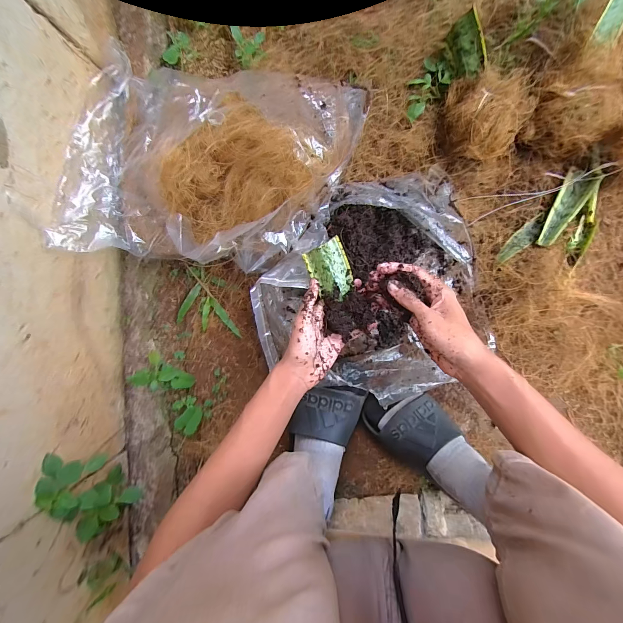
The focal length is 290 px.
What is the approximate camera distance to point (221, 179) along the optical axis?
0.37 metres

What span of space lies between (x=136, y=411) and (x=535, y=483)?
567mm

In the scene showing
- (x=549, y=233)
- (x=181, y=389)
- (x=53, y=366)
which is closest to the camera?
(x=53, y=366)

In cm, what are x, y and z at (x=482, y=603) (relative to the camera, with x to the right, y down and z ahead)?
(13.9, 23.8, 23.9)

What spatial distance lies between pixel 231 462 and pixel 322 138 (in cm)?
43.4

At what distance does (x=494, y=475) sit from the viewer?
320 millimetres

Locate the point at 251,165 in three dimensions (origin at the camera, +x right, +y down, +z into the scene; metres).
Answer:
(-0.075, -0.183, 0.366)

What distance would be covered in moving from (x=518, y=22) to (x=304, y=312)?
55.2cm

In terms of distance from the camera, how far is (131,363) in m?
0.50

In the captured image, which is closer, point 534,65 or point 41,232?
point 41,232

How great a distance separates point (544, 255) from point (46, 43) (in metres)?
0.73

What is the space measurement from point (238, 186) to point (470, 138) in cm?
33.1

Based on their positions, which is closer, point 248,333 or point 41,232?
point 41,232

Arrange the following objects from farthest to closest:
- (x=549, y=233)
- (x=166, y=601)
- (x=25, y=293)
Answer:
(x=549, y=233) > (x=25, y=293) > (x=166, y=601)

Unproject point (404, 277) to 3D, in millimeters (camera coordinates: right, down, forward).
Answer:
(120, -44, 378)

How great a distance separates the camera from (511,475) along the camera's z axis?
0.29m

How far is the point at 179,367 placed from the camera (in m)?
0.54

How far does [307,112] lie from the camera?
42.2 cm

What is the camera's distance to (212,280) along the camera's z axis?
0.52 meters

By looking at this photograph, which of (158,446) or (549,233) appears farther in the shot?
(158,446)

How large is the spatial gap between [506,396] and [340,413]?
24.3cm

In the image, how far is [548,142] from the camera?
422mm

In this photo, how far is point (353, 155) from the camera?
47.4cm
